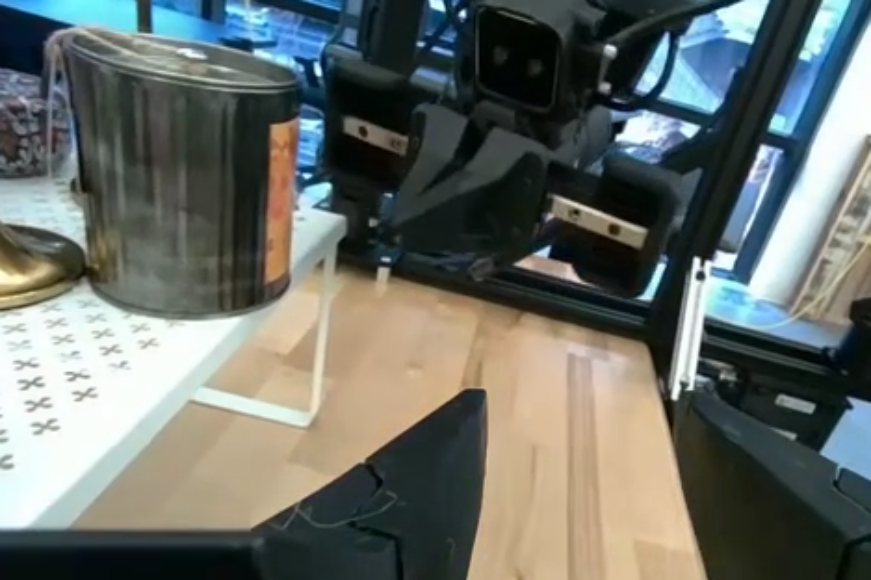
How far forward along the tool axis does the orange label at column 285, row 131 sit relative to the gripper's fingertips, in centimetres? Round it. Don't use digits.
fourteen centimetres
Must the jaws be moved left so they line up with the orange label at column 285, row 131? Reply YES or NO.
YES
Along the viewing direction, how far away is the gold candle stick holder at column 0, row 266, in centimetres? Round it. Don't use digits.
twenty-two centimetres
Lateral offset, tool tip to the gold candle stick holder at column 0, row 266, in centimetres? Round it. Don't use digits.
twenty centimetres left
